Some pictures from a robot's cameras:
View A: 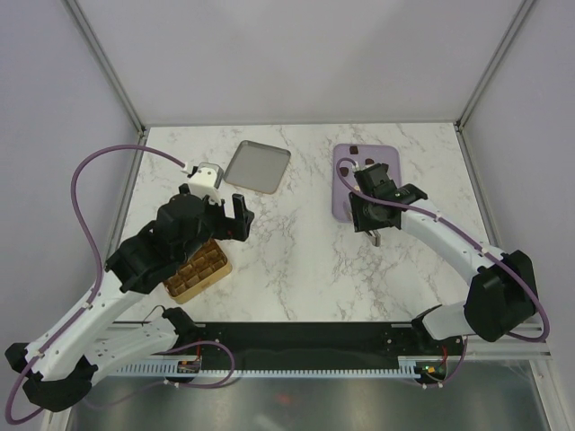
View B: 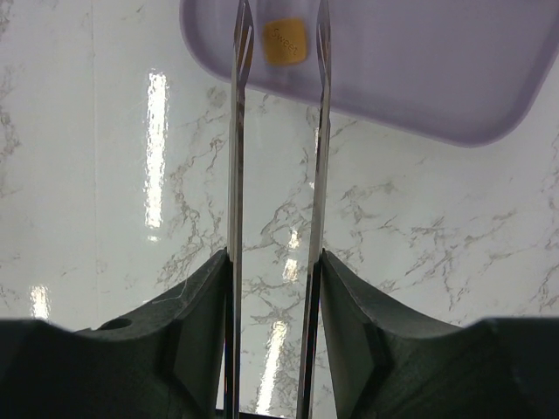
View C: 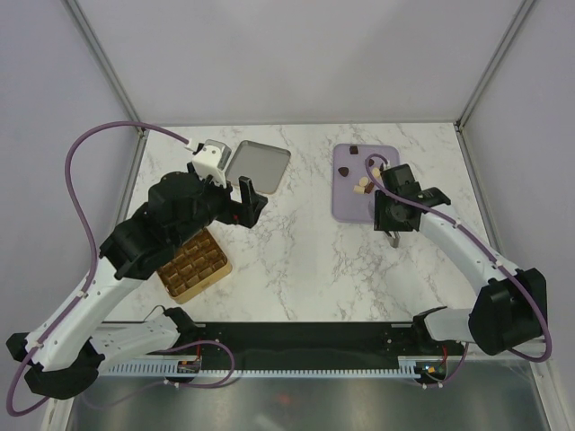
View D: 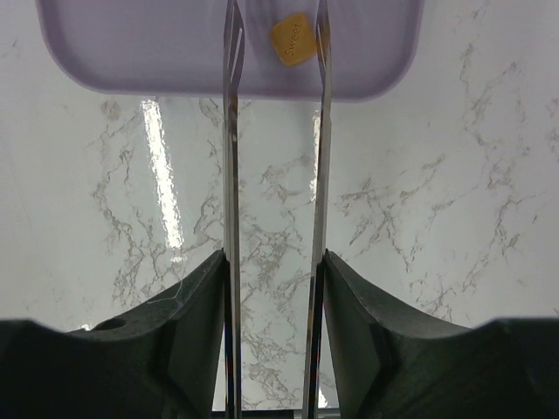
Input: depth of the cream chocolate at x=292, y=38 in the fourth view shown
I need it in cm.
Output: 20.1 cm
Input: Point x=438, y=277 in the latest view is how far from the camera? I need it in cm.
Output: 27.2 cm
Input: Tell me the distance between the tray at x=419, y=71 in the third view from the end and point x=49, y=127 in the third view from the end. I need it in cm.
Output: 24.8 cm
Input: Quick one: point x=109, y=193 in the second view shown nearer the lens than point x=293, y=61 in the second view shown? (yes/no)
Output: No
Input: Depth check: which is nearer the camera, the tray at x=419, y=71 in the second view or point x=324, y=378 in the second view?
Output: The tray at x=419, y=71 in the second view
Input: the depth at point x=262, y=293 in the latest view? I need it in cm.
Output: 27.8 cm
